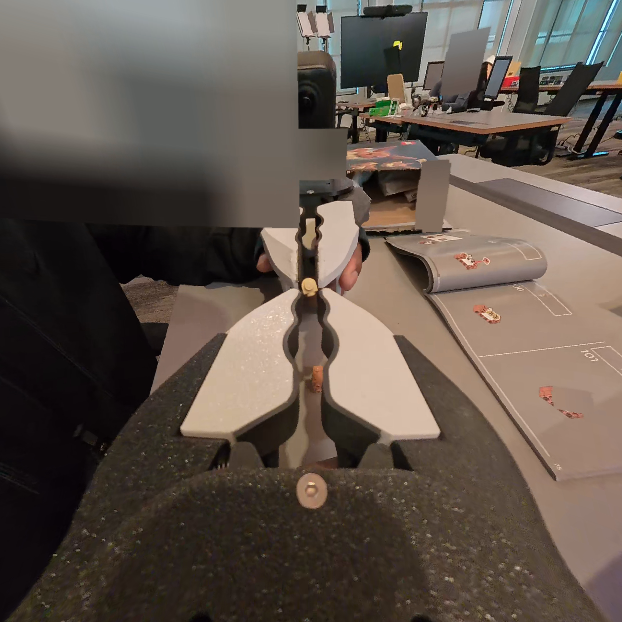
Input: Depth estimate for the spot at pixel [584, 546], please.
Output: 13.8 centimeters.
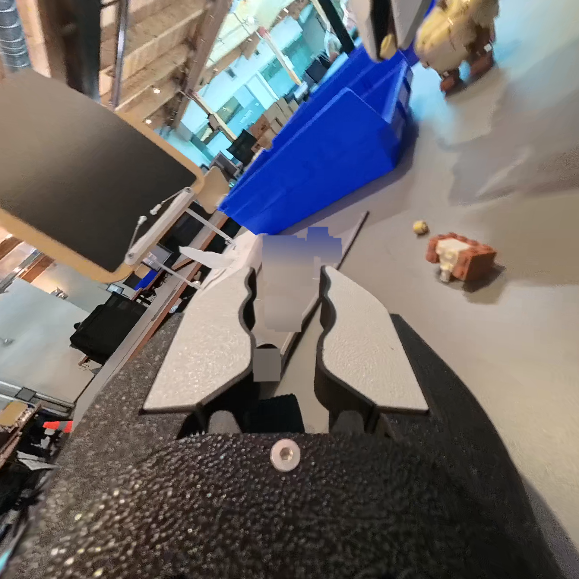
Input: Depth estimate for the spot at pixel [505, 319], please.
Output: 12.0 centimeters.
